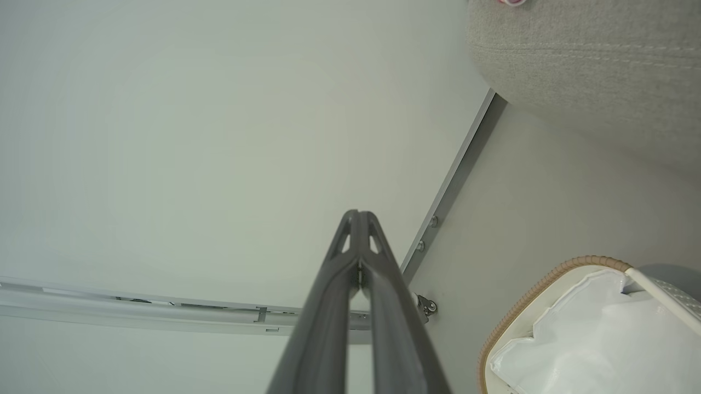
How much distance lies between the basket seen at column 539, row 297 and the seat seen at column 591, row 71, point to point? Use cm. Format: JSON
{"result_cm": 30.4}
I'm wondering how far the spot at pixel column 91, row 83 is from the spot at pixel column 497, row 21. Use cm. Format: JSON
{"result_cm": 68.7}
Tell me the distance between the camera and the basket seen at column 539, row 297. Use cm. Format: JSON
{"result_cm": 35.9}
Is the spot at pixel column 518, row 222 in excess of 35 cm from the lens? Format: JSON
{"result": true}
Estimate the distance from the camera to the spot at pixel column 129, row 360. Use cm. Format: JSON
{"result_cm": 60.5}
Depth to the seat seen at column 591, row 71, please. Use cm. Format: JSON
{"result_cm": 17.7}
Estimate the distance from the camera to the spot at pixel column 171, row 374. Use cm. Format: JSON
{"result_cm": 60.9}
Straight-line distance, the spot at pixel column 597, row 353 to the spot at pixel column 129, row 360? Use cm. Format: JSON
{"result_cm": 90.7}
